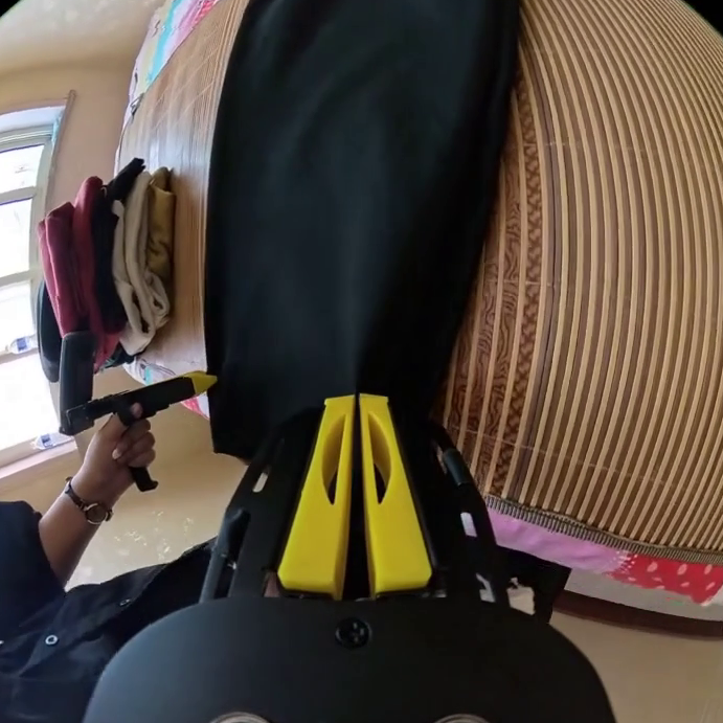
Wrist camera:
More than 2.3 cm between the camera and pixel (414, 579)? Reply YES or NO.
YES.
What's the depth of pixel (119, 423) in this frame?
25.7 cm.
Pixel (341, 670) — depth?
3.1 cm.
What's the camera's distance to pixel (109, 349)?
40.0 cm.
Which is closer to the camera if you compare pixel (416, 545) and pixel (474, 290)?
Pixel (416, 545).
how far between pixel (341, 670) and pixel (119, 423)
35.0 cm.
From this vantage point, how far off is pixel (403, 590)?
5.3 cm.
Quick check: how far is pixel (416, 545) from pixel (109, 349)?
56.8 cm.
